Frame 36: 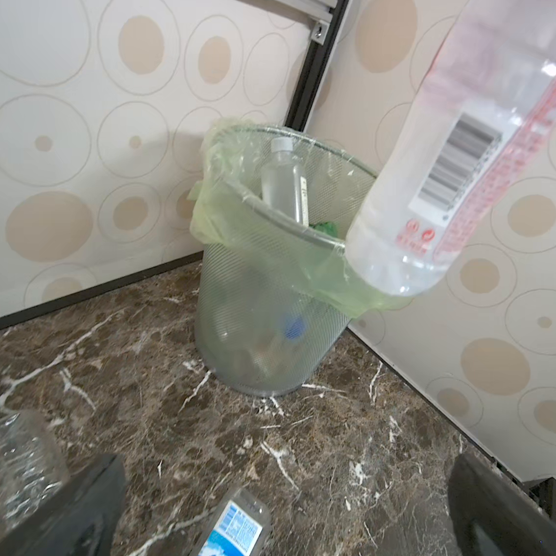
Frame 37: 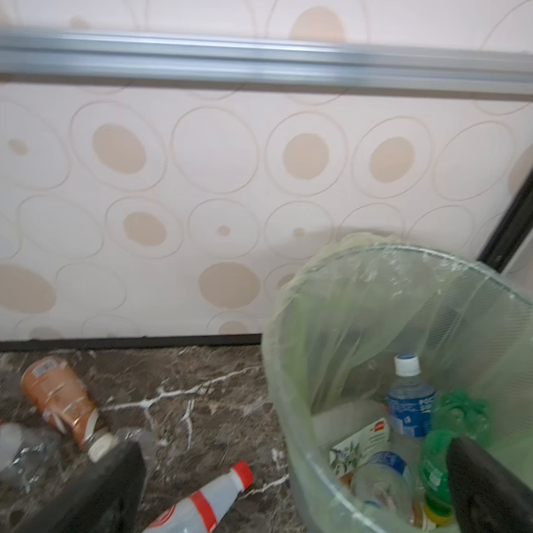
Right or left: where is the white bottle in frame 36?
right
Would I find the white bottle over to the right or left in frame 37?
right
